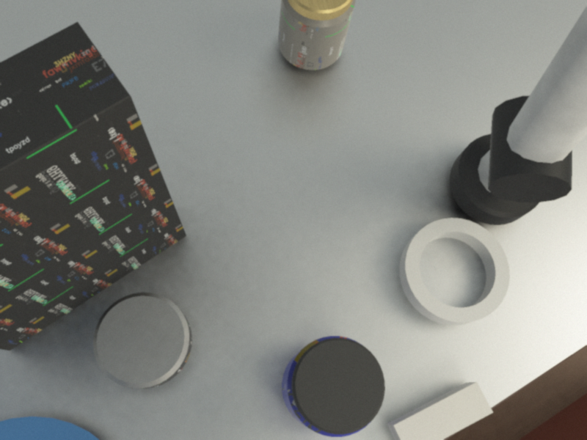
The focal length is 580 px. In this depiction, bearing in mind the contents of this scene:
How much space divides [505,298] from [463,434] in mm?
880

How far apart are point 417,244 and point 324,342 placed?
16.7 cm

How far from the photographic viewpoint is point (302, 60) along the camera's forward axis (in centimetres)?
62.6

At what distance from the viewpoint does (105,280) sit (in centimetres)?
54.2

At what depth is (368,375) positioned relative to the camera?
45.5 cm

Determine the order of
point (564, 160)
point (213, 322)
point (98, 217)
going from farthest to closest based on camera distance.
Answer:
1. point (213, 322)
2. point (564, 160)
3. point (98, 217)

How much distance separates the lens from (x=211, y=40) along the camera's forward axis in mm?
650

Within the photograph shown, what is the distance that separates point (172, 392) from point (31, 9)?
17.47 inches

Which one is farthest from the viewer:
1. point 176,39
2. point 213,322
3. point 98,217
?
point 176,39

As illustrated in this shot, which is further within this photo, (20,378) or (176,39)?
(176,39)

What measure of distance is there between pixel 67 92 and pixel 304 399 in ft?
0.914

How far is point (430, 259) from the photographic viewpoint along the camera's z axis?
1.957ft

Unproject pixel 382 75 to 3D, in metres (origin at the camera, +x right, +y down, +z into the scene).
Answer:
(0.100, -0.162, 0.653)

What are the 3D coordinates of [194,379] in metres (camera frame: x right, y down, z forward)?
(-0.093, 0.150, 0.546)

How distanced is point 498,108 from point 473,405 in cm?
27.4

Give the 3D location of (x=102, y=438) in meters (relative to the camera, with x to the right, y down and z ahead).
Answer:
(-0.173, 0.197, 0.526)

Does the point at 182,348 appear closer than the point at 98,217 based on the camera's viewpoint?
No

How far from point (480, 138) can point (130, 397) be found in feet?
1.409

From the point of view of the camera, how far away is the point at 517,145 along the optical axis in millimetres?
498

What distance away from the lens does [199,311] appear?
56.4 centimetres

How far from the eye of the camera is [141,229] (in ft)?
1.602

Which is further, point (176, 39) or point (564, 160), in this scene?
point (176, 39)

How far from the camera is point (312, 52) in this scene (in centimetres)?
60.9
